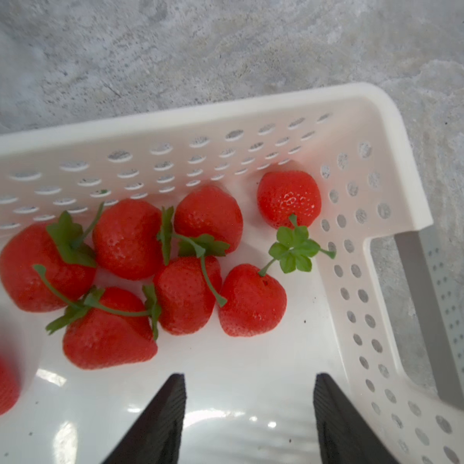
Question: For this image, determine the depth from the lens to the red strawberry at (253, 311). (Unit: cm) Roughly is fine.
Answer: 14 cm

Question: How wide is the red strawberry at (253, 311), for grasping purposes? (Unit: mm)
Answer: 34 mm

